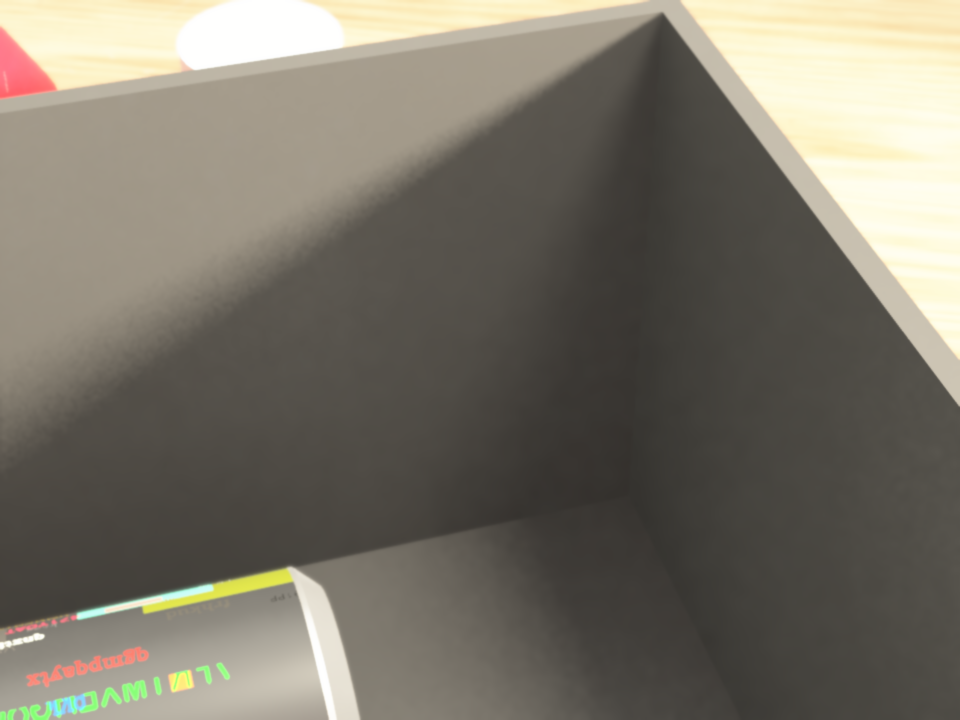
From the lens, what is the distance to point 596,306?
13.15 inches

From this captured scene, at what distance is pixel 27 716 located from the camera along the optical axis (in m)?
0.26

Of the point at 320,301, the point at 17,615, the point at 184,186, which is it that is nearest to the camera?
the point at 184,186

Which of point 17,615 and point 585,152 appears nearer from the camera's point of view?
point 585,152

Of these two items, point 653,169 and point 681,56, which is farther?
point 653,169

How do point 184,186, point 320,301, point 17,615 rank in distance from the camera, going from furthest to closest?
point 17,615, point 320,301, point 184,186

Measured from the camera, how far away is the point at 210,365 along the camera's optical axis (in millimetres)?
316

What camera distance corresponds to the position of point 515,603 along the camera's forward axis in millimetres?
348

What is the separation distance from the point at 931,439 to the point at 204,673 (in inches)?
4.60

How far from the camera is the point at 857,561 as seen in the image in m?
0.26

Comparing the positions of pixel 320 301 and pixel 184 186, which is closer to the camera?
pixel 184 186

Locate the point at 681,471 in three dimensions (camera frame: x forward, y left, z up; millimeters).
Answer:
(333, -39, -22)

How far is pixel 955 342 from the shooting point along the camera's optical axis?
0.41 meters

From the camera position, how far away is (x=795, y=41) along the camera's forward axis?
0.52m

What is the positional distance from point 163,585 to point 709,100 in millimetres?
150

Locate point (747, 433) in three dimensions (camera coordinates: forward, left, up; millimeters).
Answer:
(294, -46, -13)

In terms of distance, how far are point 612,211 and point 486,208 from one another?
25 millimetres

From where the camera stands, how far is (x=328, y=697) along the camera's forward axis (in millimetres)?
269

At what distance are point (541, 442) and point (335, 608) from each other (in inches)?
2.11

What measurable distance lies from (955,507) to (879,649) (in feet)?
0.13

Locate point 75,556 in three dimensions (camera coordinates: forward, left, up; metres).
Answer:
(0.337, 0.079, -0.038)

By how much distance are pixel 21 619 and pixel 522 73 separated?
14.9 centimetres

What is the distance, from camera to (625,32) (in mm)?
296
